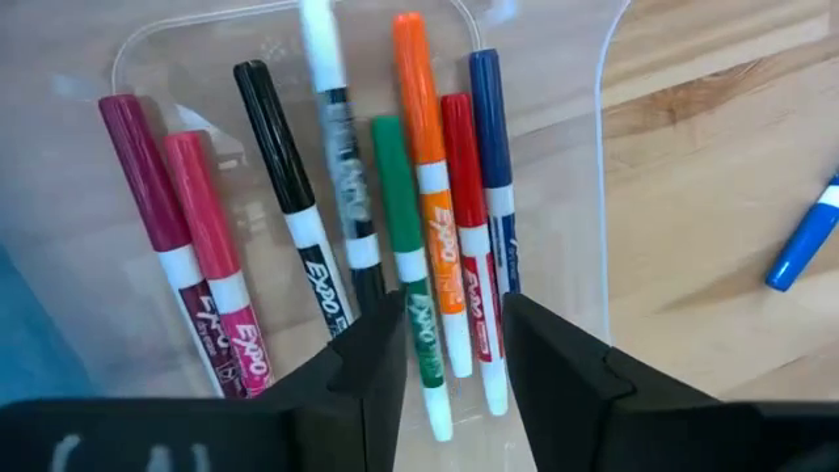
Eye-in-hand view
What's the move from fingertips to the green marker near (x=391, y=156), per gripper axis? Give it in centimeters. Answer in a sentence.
The fingertips need to go 2.1 centimetres to the left, 3.3 centimetres up and 5.0 centimetres forward.
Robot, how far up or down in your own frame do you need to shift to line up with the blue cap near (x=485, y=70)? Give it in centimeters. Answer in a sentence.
It's 6.0 centimetres up.
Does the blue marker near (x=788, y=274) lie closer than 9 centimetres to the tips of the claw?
No.
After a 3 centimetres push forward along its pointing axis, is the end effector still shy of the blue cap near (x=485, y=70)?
Yes.
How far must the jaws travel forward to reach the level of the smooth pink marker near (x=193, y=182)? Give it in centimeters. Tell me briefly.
Looks like 3.2 centimetres.
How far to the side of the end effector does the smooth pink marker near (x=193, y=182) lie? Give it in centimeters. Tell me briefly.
Maybe 8.1 centimetres to the left.
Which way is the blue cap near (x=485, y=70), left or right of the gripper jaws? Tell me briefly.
Right, no doubt.
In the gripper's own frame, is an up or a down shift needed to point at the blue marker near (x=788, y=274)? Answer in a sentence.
For pointing at the blue marker near (x=788, y=274), the required vertical shift in the gripper's own frame is down.
